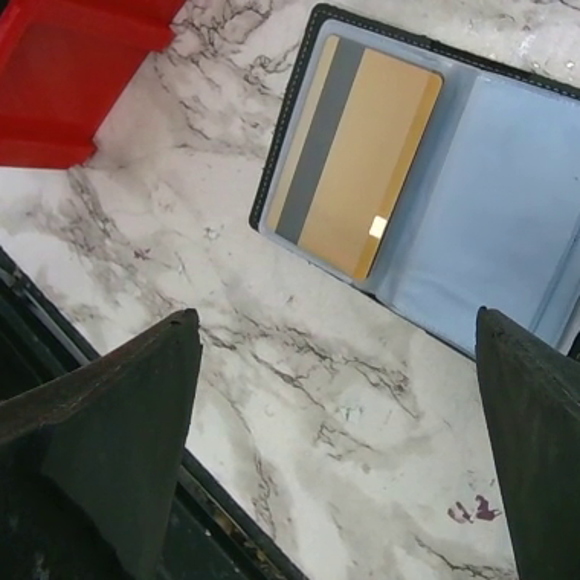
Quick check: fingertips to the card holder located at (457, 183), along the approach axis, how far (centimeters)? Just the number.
7.6
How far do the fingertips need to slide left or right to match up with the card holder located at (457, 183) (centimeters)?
4.2 right
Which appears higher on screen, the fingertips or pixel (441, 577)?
the fingertips
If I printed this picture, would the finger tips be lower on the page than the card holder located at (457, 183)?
yes
